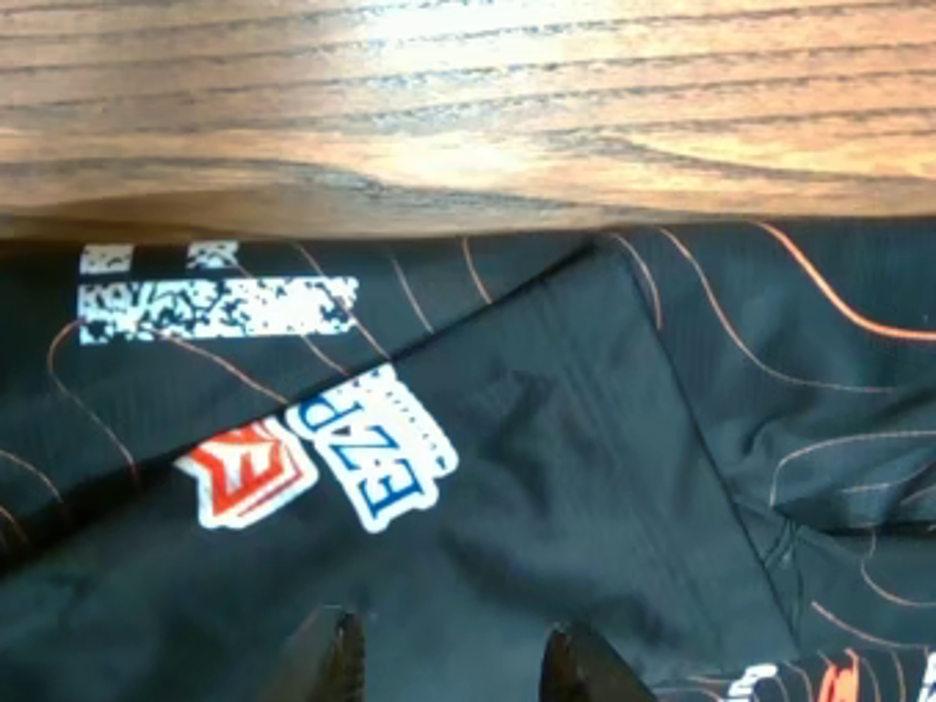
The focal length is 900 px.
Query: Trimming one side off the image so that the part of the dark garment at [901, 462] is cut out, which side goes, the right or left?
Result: Right
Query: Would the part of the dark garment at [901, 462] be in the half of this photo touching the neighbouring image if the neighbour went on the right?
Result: Yes
